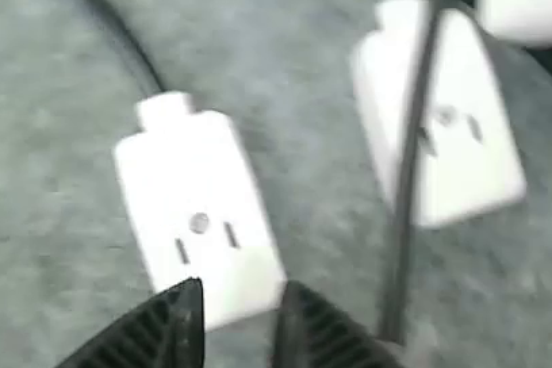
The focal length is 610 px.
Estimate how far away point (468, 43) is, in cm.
15.1
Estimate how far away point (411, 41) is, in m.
0.150
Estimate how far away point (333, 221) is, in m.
0.171
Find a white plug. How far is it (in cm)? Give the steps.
Position in the image: (186, 179)
Edges: (158, 95), (232, 321)
Size in pixels = √((232 - 158)² + (321 - 95)²) = 238 px
True size ≈ 5.9 cm
Depth = focal length × true size / size in pixels = 610 × 5.9 / 238 = 15.1 cm
